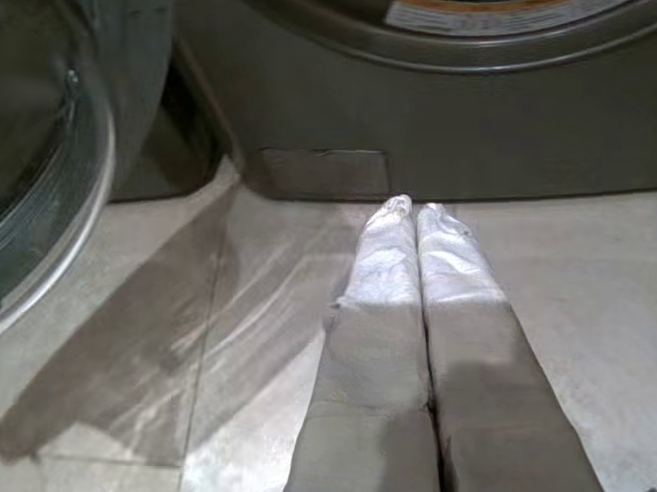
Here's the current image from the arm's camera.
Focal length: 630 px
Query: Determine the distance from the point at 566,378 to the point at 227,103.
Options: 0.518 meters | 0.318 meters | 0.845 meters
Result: 0.518 meters
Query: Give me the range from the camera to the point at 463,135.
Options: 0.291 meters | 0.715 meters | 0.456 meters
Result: 0.715 meters
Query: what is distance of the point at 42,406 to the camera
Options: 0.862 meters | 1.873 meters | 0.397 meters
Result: 0.862 meters
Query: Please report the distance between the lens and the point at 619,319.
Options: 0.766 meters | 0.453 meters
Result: 0.766 meters
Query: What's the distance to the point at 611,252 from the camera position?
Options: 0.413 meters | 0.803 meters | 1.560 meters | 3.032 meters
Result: 0.803 meters
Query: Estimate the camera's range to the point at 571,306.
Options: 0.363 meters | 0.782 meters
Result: 0.782 meters
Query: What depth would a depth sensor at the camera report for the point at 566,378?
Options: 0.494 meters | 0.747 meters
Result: 0.747 meters
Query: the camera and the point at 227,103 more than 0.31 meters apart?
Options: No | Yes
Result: Yes
